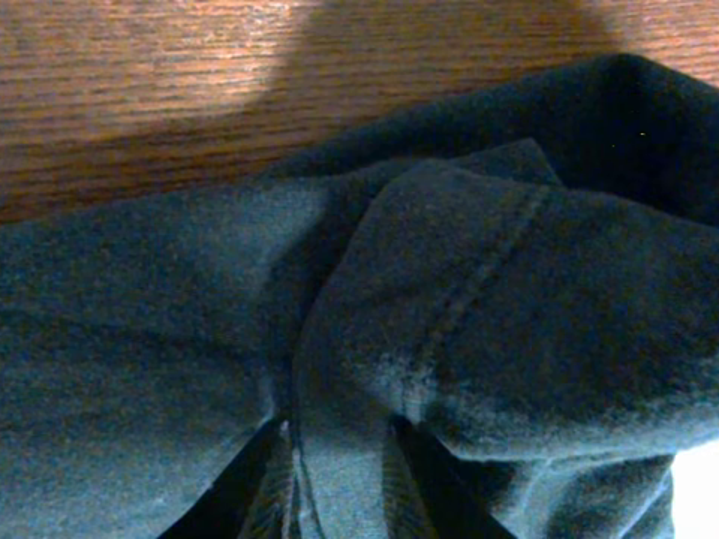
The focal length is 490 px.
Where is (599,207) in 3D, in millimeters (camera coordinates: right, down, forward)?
(40, -10, 84)

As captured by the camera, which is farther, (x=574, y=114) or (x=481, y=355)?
(x=574, y=114)

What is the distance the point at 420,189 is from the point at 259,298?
3.7 centimetres

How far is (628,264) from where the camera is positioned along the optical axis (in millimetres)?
77

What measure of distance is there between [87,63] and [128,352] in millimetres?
50

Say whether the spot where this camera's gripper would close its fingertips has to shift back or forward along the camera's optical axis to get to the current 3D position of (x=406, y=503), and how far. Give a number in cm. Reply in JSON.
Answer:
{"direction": "back", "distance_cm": 2.2}

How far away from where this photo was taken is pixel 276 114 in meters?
0.09

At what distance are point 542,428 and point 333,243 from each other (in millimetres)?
48

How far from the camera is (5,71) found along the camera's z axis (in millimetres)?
73

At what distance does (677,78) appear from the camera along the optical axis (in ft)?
0.33

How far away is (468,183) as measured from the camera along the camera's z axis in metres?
0.09

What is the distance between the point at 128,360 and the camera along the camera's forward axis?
88 mm

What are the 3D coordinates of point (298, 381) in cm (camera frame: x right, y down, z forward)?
(-1.2, 2.2, 9.7)

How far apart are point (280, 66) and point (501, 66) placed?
4.7 centimetres

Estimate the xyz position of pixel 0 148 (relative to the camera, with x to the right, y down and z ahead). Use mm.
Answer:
(-59, -20, 77)

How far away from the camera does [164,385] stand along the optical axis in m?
0.09

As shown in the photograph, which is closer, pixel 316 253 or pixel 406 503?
pixel 406 503

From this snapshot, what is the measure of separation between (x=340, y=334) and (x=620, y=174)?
72mm

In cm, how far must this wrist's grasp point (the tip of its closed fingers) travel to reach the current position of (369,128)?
6.3

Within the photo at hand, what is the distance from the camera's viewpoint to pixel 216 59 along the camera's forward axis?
84 mm

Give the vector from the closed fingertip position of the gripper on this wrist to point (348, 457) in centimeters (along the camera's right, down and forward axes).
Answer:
(0.3, 0.3, 0.1)

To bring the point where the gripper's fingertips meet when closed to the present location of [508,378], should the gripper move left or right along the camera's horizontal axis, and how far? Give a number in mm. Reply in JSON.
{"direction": "right", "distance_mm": 29}

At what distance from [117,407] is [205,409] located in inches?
0.64

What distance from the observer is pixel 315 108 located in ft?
0.30
